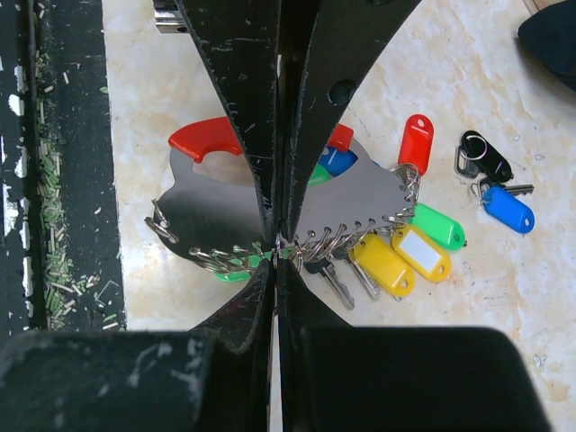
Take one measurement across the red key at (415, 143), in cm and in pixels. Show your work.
Physical size ≈ 2.1 cm
Edges: (402, 141), (431, 146)
Size in the image = √((431 - 402)² + (146 - 141)²) = 29 px
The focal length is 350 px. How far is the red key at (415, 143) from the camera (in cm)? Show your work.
Distance = focal length × physical size / size in the image = 350 × 2.1 / 29 = 25.3 cm
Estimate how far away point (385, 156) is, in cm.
24.1
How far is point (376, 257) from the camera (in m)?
0.221
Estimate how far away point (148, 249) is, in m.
0.193
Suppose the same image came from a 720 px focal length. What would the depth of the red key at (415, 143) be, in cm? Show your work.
Distance = focal length × physical size / size in the image = 720 × 2.1 / 29 = 52.1 cm
